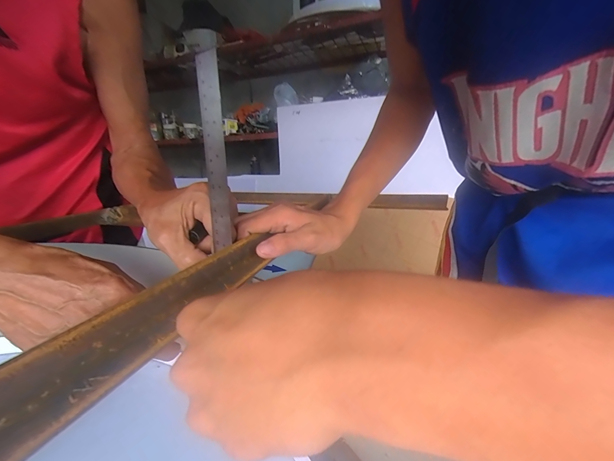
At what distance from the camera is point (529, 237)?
0.34 meters

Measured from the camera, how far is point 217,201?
0.23 meters

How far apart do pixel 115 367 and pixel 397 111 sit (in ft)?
1.20

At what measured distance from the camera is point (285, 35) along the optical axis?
1.17m

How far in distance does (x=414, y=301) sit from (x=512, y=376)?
0.03 metres

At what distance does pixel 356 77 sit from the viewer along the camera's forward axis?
134.1 cm

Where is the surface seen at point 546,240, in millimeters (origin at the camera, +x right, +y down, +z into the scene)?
(287, 12, 330)

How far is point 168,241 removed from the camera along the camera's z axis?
0.24 meters

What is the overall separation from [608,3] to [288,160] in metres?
1.12

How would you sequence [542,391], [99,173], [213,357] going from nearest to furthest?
1. [542,391]
2. [213,357]
3. [99,173]

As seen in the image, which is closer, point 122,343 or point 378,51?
point 122,343

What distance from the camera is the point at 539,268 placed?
1.072 feet

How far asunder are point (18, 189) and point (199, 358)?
492mm

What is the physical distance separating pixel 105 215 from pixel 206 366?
45.2 cm

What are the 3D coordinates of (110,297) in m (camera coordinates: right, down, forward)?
(-0.155, 0.053, 0.217)

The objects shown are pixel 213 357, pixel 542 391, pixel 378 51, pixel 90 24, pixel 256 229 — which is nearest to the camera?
pixel 542 391

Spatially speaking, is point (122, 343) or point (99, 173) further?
point (99, 173)

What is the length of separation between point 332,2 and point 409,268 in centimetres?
114.8

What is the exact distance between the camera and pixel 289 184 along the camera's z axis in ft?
4.11

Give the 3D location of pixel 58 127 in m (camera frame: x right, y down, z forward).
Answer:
(-0.365, -0.151, 0.404)

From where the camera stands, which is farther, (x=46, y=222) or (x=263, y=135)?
(x=263, y=135)

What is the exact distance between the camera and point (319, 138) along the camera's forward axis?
3.927 ft

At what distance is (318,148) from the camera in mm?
1196
